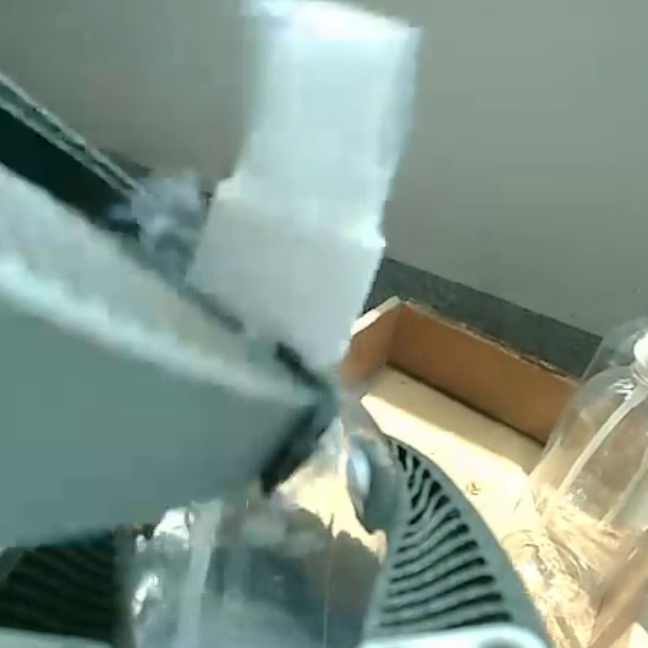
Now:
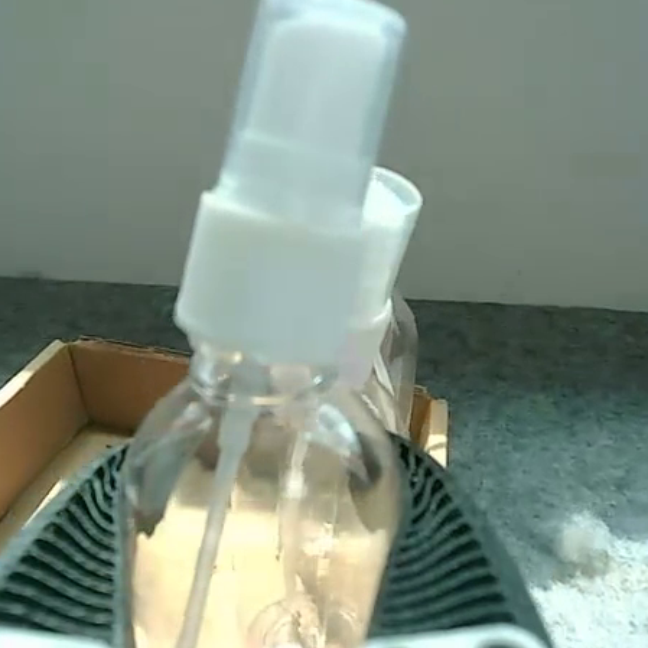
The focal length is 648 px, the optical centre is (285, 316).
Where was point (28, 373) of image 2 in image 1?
[377, 312]
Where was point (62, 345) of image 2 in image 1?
[399, 301]
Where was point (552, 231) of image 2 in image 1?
out of view
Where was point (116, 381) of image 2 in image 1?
[426, 339]
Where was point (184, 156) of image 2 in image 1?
[505, 183]
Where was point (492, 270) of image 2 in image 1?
out of view
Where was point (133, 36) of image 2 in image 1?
[505, 82]
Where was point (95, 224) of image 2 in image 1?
[409, 215]
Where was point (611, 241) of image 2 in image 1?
out of view
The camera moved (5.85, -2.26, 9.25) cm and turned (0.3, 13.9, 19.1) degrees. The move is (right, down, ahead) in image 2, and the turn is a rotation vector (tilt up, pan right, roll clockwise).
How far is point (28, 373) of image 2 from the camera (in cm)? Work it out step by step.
Match in image 1: (377, 312)
Lens distortion: small
With the camera's turn undone = (377, 312) rotated by (-0.3, -13.9, -19.1) degrees = (216, 312)
Parallax in x = 216 - 28 = 188 px
Pixels from centre = 216 - 285 = -69 px
Depth = (focal length × move right - pixels from centre × move ahead) / parallax = (648 × 5.85 - (-69) × 9.25) / 188 = (3790.8 - (-638.25)) / 188 = 4429.05 / 188 = 23.6 cm
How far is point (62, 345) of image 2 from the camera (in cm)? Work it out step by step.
Match in image 1: (399, 301)
Lens distortion: small
With the camera's turn undone = (399, 301) rotated by (-0.3, -13.9, -19.1) degrees = (233, 294)
Parallax in x = 233 - 62 = 171 px
Pixels from centre = 233 - 285 = -52 px
Depth = (focal length × move right - pixels from centre × move ahead) / parallax = (648 × 5.85 - (-52) × 9.25) / 171 = (3790.8 - (-481)) / 171 = 4271.8 / 171 = 25.0 cm
